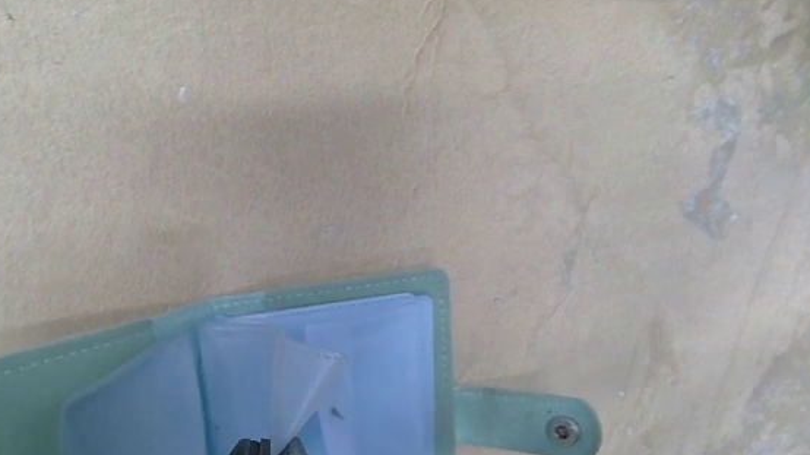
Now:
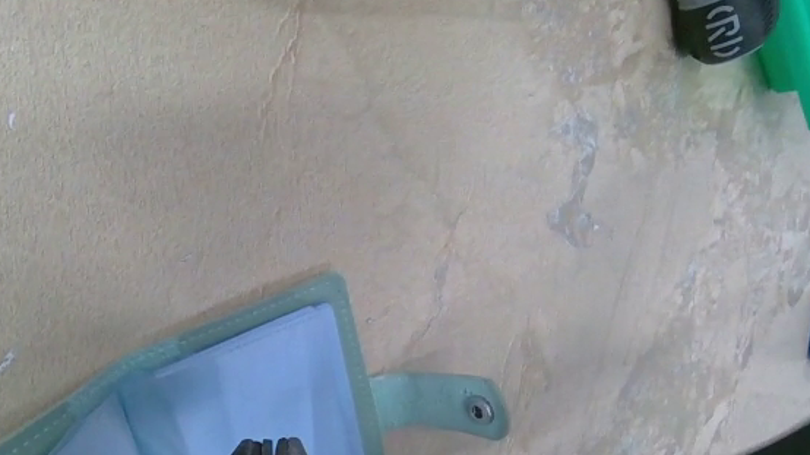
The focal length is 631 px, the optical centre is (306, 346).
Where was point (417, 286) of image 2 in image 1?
[545, 268]
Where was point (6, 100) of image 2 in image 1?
[179, 74]
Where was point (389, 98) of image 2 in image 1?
[527, 79]
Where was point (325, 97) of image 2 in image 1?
[465, 76]
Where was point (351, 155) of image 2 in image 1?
[487, 135]
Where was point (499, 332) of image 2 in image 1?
[626, 321]
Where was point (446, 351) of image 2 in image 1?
[571, 337]
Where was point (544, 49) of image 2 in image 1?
[687, 29]
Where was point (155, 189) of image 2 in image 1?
[304, 161]
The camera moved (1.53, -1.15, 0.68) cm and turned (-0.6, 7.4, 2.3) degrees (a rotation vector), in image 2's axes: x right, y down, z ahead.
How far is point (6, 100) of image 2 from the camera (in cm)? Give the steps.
In image 1: (179, 74)
Lens distortion: small
Without the rotation = (179, 74) rotated by (0.6, -7.4, -2.3) degrees = (79, 63)
Parallax in x = 79 - 6 = 73 px
Pixels from centre = 79 - 306 = -227 px
Depth = (focal length · move right - pixels from centre · move ahead) / parallax = (631 · 1.53 - (-227) · 0.68) / 73 = (965.43 - (-154.36)) / 73 = 1119.79 / 73 = 15.3 cm
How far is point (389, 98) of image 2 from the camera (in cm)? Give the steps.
In image 1: (527, 79)
Lens distortion: small
Without the rotation = (527, 79) rotated by (0.6, -7.4, -2.3) degrees = (429, 74)
Parallax in x = 429 - 389 = 40 px
Pixels from centre = 429 - 306 = 123 px
Depth = (focal length · move right - pixels from centre · move ahead) / parallax = (631 · 1.53 - 123 · 0.68) / 40 = (965.43 - 83.64) / 40 = 881.79 / 40 = 22.0 cm
